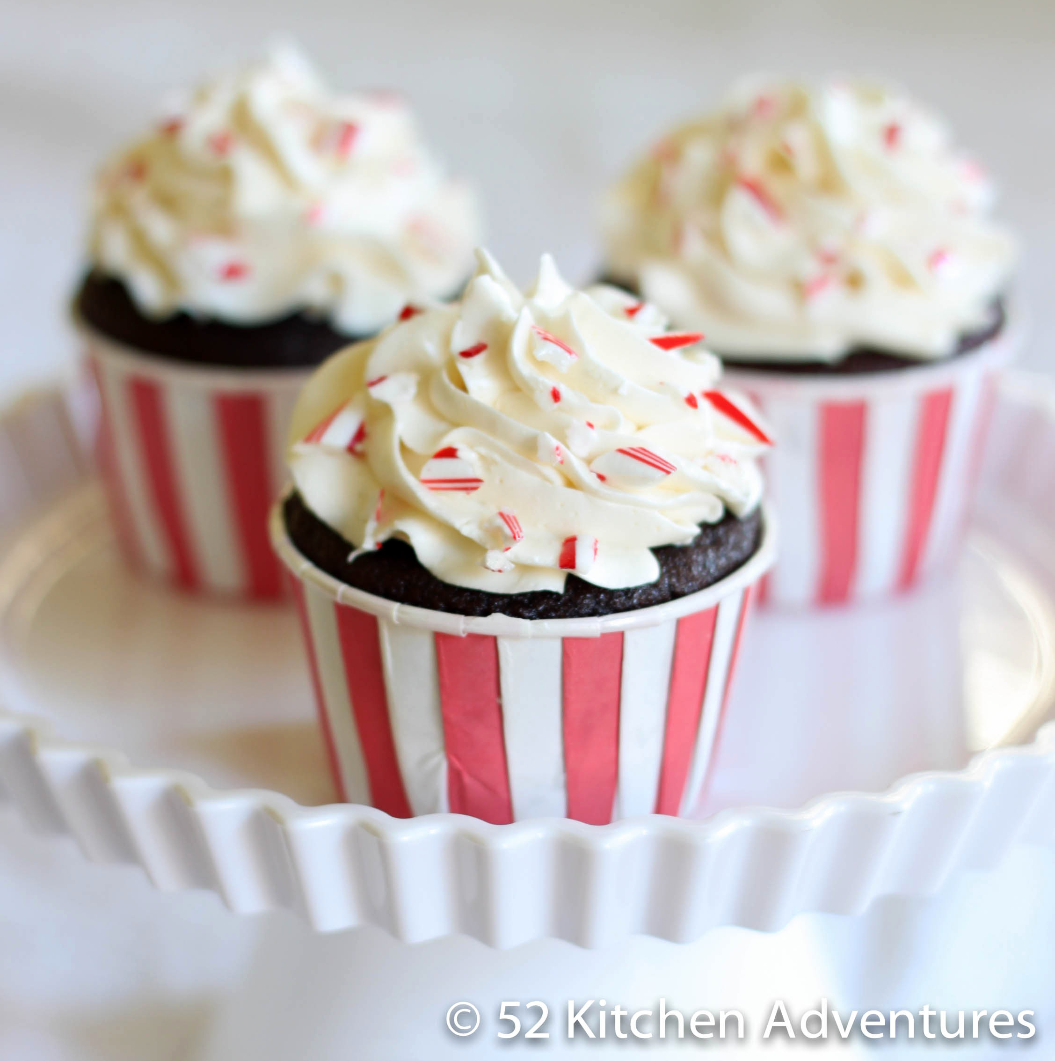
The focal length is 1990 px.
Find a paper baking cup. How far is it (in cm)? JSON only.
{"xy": [522, 698], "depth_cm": 25.5}
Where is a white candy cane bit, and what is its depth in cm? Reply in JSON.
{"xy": [632, 467], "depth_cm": 24.7}
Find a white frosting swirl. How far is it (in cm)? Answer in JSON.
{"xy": [527, 438], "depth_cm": 25.0}
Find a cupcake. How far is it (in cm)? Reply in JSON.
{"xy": [522, 553], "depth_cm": 24.6}
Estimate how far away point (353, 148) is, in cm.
32.6
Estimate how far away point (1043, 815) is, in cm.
26.3
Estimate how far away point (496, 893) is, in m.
0.247
